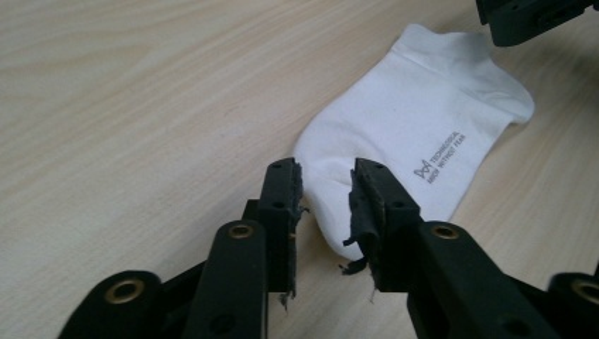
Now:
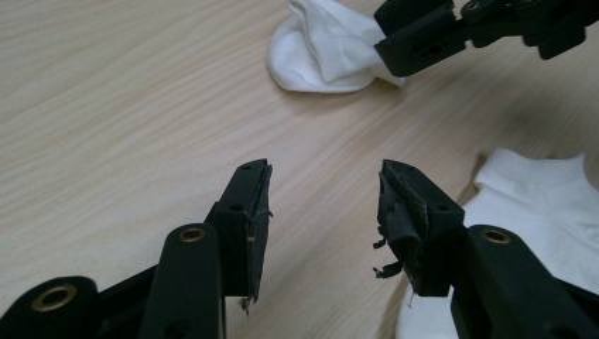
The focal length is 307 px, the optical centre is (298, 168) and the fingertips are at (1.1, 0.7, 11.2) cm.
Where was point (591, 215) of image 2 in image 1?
[491, 86]
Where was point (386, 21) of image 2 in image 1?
out of view
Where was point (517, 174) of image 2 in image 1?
[427, 47]
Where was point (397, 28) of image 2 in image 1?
out of view
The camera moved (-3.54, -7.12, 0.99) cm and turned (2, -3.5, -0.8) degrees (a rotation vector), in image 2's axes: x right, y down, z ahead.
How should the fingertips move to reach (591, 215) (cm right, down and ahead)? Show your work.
In image 1: (491, 86)
Lens distortion: small
Corrected for the turn = (491, 86) rotated by (-2, 3.5, 0.8) degrees = (517, 97)
Parallax in y = 97 − 215 = -118 px
Pixels from centre = 97 − 168 = -71 px
Depth = (focal length × move down − pixels from centre × move ahead) / parallax = (307 × (-7.12) − (-71) × 0.99) / (-118) = (-2185.84 − (-70.29)) / (-118) = -2115.55 / (-118) = 17.9 cm
Right of the camera ≈ 17.3 cm
Down from the camera ≈ 2.8 cm
From the fingertips = (right, down, depth) − fingertips = (17.3, 2.8, 17.9) − (1.1, 0.7, 11.2) = (16.2, 2.1, 6.7) cm
Would the fingertips close on that exact spot? no
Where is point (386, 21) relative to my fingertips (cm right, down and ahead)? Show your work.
In image 1: out of view, so can't triangulate
Estimated depth ≈ 18.0 cm
Right of the camera = (x − centre x) × depth / focal length = (386 − 298) × 18.0 / 307 = 5.2 cm
Down from the camera = (y − centre y) × depth / focal length = (21 − 168) × 18.0 / 307 = -8.6 cm
From the fingertips = (right, down, depth) − fingertips = (5.2, -8.6, 18.0) − (1.1, 0.7, 11.2) = (4.1, -9.3, 6.8) cm
Would the fingertips close on that exact spot? no
